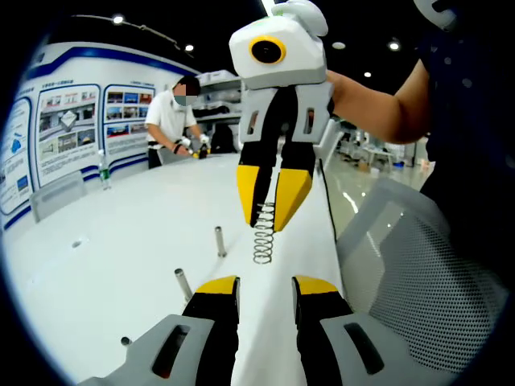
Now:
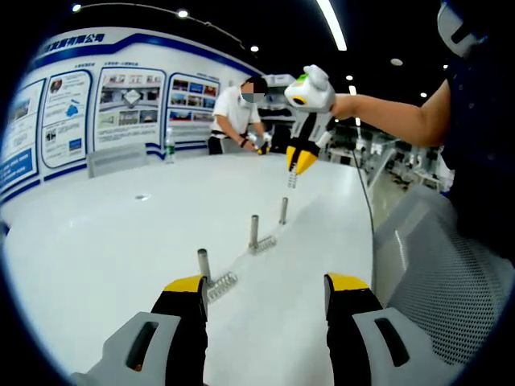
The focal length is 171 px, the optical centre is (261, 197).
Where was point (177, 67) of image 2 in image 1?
[111, 79]
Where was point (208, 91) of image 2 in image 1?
[143, 99]
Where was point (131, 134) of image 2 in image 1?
[72, 160]
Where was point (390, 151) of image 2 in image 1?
[338, 134]
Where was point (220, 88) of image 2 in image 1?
[155, 94]
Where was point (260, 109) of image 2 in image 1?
[196, 111]
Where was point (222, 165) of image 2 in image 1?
[159, 180]
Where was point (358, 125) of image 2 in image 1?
hidden
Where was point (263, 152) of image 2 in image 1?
[201, 155]
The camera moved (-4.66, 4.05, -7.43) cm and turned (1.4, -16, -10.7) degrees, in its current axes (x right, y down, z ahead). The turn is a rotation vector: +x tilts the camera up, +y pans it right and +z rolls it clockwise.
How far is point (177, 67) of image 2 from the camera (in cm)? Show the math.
In image 1: (111, 79)
Lens distortion: too large to triangulate
Depth ≈ 162.4 cm
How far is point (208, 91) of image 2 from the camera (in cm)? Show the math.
In image 1: (143, 99)
Lens distortion: too large to triangulate
Depth ≈ 221.8 cm
